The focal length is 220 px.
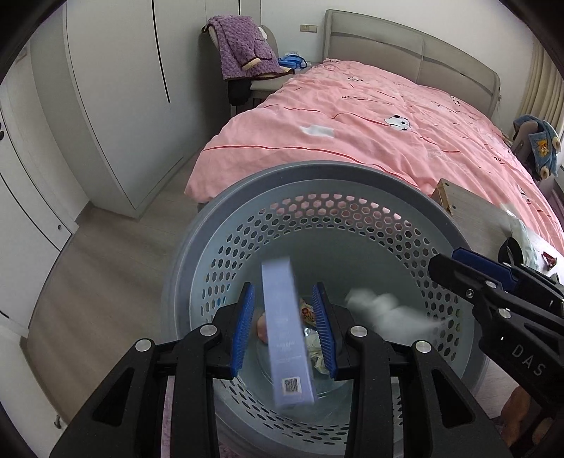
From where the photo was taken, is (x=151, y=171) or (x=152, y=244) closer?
(x=152, y=244)

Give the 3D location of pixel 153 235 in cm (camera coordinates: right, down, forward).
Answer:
(-65.4, -2.5, 95.9)

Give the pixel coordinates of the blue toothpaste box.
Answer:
(286, 331)

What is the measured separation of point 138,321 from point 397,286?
0.925m

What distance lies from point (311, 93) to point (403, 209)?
641mm

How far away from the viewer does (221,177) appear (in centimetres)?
43.8

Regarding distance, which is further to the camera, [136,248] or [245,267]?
[136,248]

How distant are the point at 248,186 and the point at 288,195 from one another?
51 mm

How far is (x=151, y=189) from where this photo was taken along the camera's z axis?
106.2 cm

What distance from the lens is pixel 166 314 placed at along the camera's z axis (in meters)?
0.111

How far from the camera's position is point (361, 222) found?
0.810 feet

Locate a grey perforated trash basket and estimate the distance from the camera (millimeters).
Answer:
[317,184], 218 millimeters

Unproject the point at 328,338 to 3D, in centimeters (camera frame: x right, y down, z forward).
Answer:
(1.8, 3.8, 7.8)

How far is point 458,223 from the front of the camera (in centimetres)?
19.8

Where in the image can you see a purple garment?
(243, 48)

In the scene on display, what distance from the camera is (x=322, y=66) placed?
1.175 m

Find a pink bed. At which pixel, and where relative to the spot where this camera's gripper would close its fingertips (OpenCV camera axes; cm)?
(370,127), offset (21.5, -31.2, 32.0)

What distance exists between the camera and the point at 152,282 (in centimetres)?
81.8

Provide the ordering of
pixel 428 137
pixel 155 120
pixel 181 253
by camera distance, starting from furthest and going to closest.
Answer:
pixel 155 120
pixel 428 137
pixel 181 253

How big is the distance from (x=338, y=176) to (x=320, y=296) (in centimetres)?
14.9

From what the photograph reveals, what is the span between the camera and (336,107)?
1.779 feet
